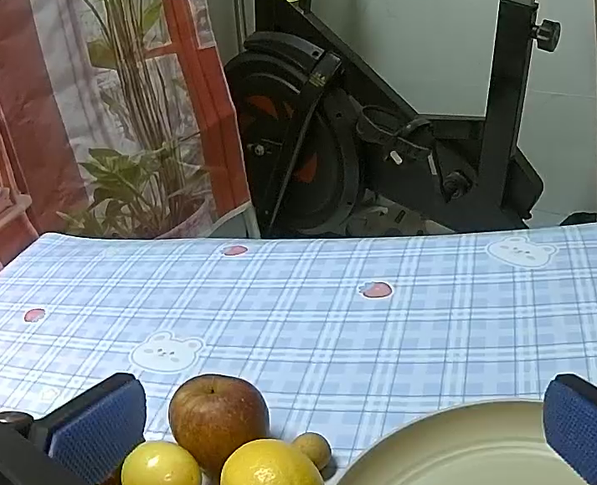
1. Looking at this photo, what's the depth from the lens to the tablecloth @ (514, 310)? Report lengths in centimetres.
It's 47.9 centimetres away.
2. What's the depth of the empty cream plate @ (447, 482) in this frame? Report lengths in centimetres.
About 34.4 centimetres.
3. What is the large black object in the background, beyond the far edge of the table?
An exercise bike
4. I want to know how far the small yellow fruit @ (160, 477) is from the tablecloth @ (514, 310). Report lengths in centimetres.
Close to 30.0 centimetres.
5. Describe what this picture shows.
An apple, two yellow fruits, a small brown round item and a pale round dish sit on a table with a blue and white cloth between a gripper's fingers, with a plant and an exercise bike behind.
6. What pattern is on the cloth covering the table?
Blue and white plaid with bear faces and strawberries
